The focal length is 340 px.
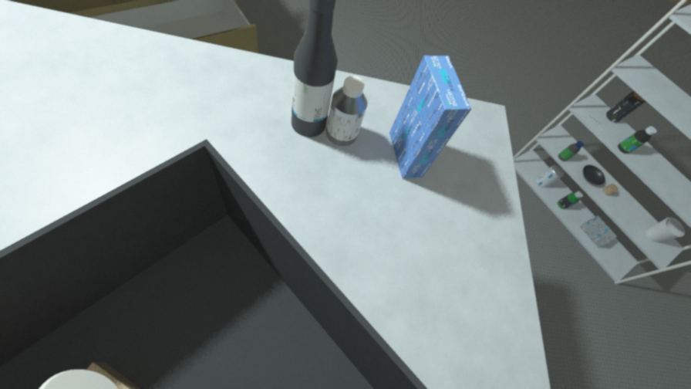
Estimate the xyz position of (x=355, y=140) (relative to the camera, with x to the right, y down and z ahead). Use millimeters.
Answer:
(16, -92, 577)

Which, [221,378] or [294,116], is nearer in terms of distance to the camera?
[221,378]

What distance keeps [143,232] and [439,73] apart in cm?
40.4

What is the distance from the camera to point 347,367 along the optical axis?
41.6cm

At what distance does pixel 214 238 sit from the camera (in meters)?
0.46

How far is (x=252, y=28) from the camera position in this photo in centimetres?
125.4

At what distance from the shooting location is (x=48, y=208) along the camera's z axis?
446 mm

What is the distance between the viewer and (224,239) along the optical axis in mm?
463

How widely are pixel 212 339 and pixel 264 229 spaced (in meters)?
0.16

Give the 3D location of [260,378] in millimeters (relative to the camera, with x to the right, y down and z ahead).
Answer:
(-99, 214, 395)

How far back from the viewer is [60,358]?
37.2 centimetres

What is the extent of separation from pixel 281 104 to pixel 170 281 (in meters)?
0.33

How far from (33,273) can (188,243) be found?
0.17 m

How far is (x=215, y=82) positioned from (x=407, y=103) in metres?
0.33

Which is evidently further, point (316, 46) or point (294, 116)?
point (294, 116)

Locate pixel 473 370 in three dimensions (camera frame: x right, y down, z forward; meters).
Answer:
(0.166, 0.229, 0.442)

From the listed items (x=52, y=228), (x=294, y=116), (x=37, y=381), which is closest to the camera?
(x=52, y=228)

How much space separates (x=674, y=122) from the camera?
1.15 metres

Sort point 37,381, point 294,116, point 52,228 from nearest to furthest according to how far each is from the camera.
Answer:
1. point 52,228
2. point 37,381
3. point 294,116

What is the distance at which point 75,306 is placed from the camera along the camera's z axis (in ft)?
1.24

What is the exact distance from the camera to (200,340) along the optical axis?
403 millimetres

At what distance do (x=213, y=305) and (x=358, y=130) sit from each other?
13.06 inches
